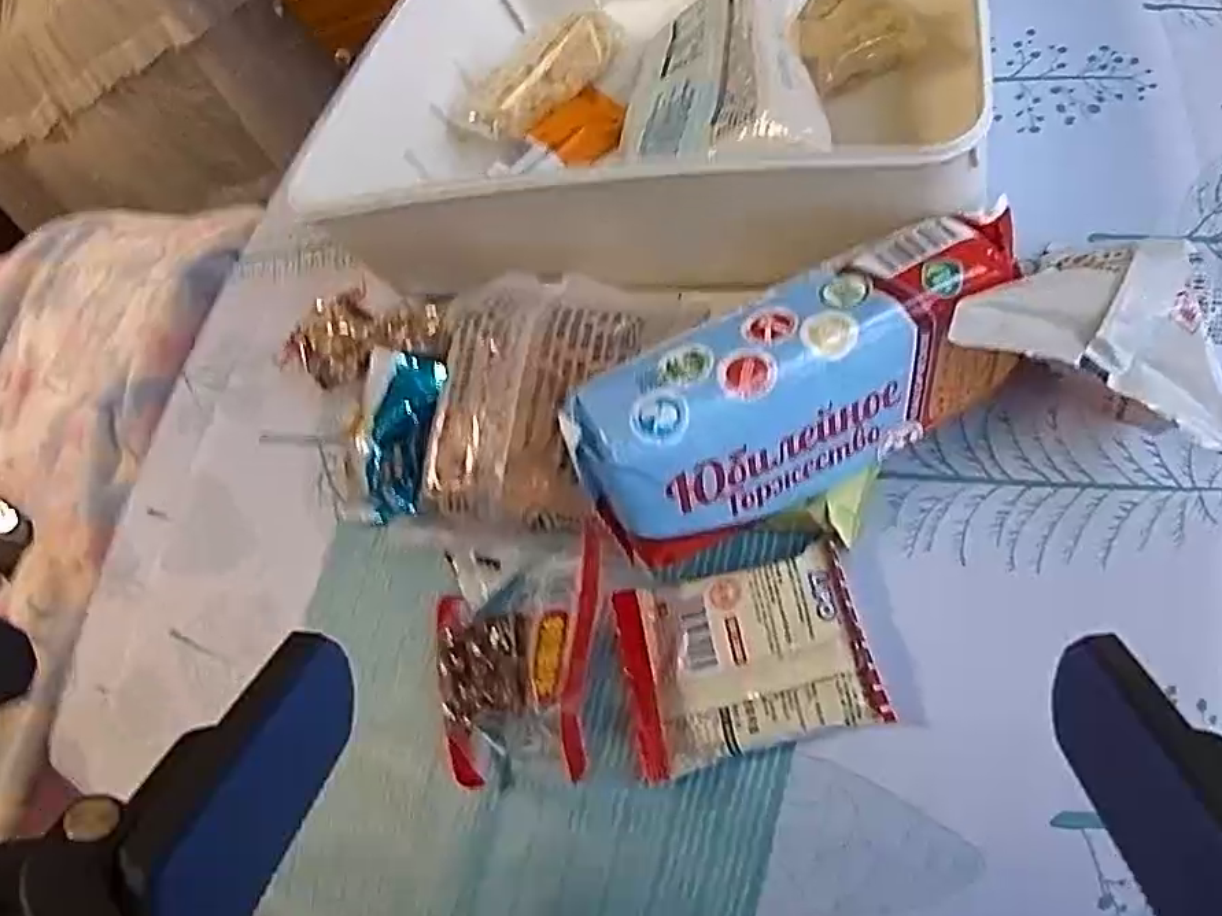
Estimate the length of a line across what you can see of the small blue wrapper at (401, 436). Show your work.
Actual size ≈ 7.7 cm
Edge pixels: (386, 523), (416, 351)
Size in the image = sqrt((416 - 386)^2 + (523 - 351)^2) = 175 px
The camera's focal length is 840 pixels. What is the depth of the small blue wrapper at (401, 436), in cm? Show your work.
Depth = focal length * actual size / size in the image = 840 * 7.7 / 175 = 37.0 cm
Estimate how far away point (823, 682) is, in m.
0.26
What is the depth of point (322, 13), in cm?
126.4
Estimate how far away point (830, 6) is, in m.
0.39
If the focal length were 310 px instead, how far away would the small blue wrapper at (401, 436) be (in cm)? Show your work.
Depth = focal length * actual size / size in the image = 310 * 7.7 / 175 = 13.6 cm
